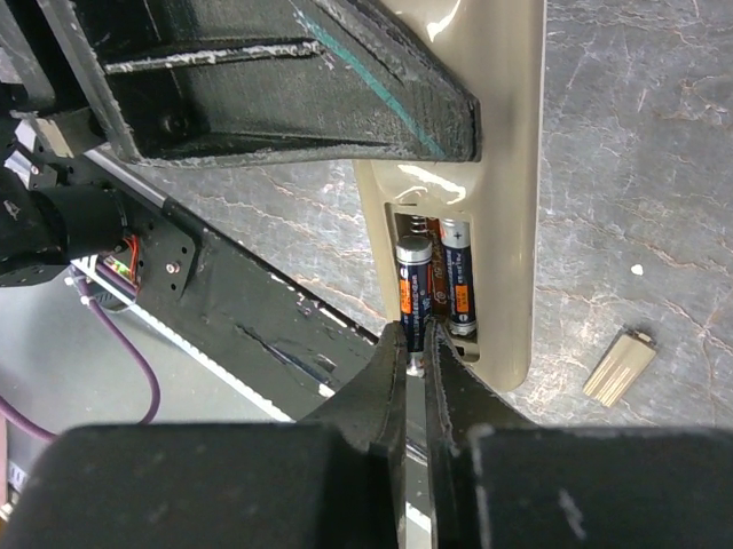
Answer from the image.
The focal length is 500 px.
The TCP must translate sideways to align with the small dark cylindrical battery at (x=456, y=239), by 0.010 meters to the right.
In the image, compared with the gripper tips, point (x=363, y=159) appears higher.
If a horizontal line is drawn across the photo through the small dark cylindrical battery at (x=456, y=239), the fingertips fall below it.
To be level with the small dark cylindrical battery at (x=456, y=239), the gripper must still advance 0.008 meters.
